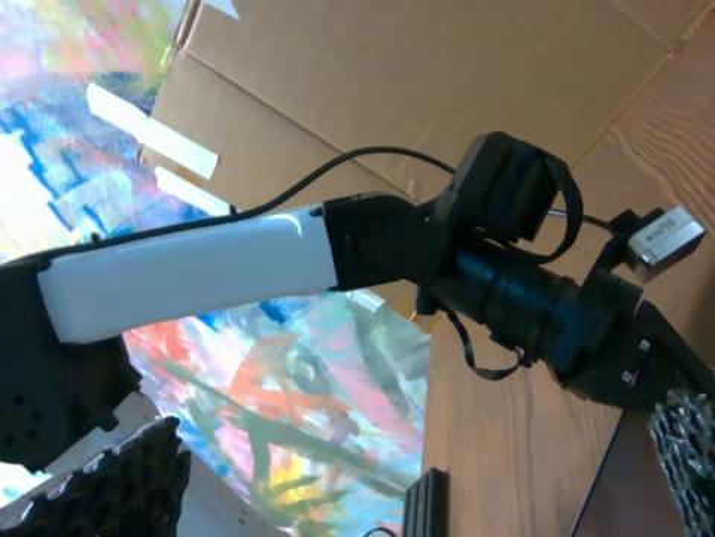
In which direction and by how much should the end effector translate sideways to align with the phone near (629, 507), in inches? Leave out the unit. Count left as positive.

-6.2

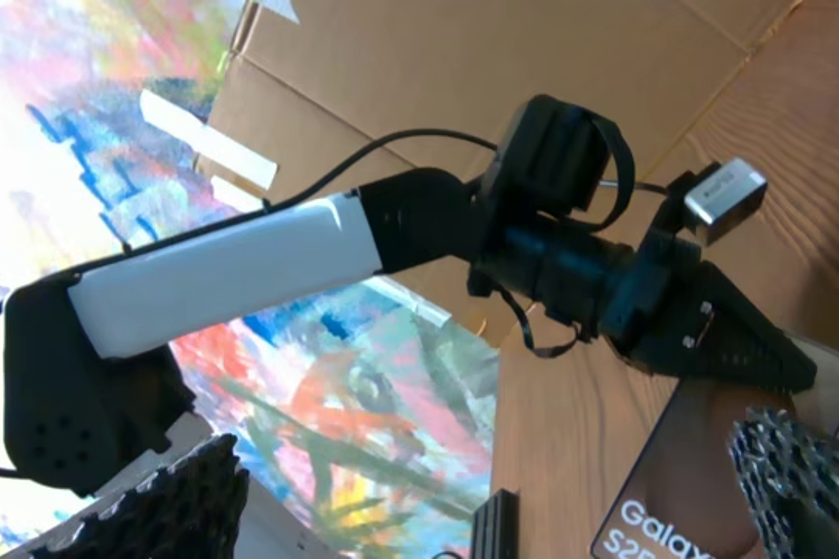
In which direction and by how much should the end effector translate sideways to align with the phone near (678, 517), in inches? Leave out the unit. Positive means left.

-4.4

